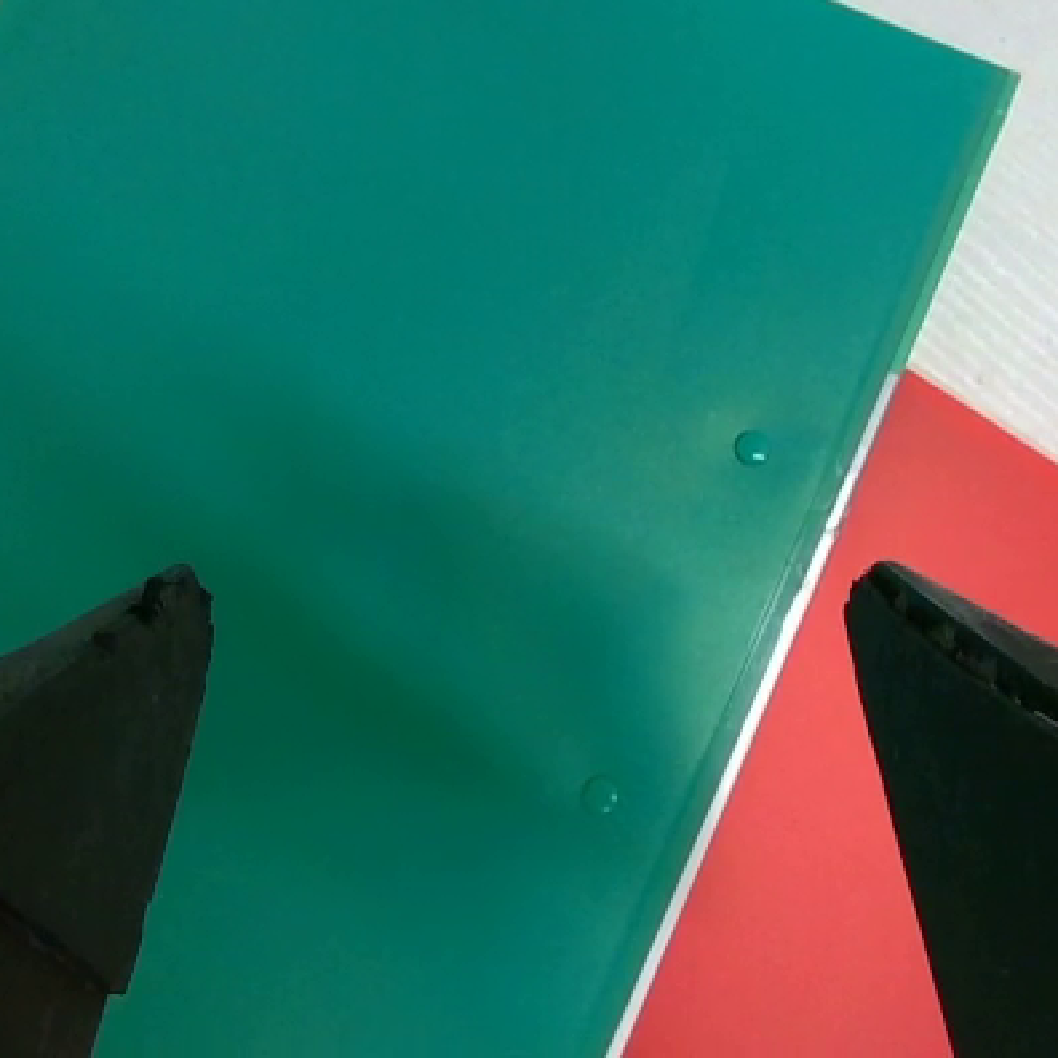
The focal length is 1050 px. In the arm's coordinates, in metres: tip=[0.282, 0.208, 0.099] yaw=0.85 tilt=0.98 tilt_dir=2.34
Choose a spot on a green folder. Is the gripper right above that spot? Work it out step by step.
Green folder: at (343, 311)
Spot straight below the gripper: (479, 582)
Offset right in the picture: about -0.032 m
Offset up in the picture: about 0.064 m
Picture right, in the arm's axes = (cos(yaw), sin(yaw)) = (cos(0.85), sin(0.85)) = (0.660, 0.751)
Picture up, in the arm's axes = (-sin(yaw), cos(yaw)) = (-0.751, 0.660)
Move = offset right * picture right + offset up * picture up = -0.032 * (0.660, 0.751) + 0.064 * (-0.751, 0.660) = (-0.069, 0.018) m
Target = tip + move = (0.282, 0.208) + (-0.069, 0.018) = (0.213, 0.226) m
Distance to move = sqrt((-0.069)^2 + 0.018^2) = 0.071 m
Lined up (within 0.02 m)? 0.071 >= 0.02, so no
